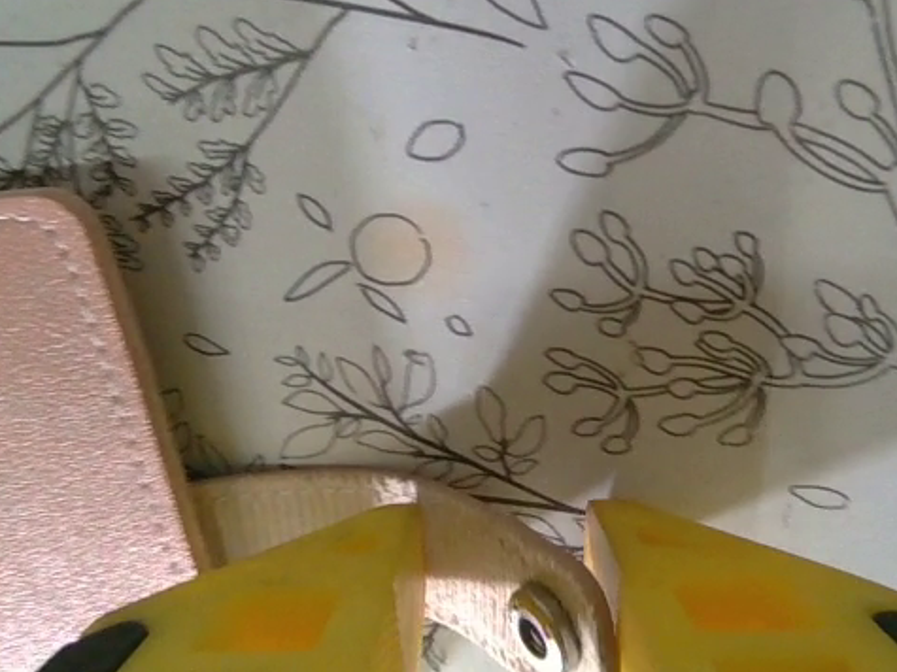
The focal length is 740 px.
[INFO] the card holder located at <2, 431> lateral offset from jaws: Left by 7.0 centimeters.
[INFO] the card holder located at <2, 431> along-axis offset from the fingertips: 1.3 centimeters.
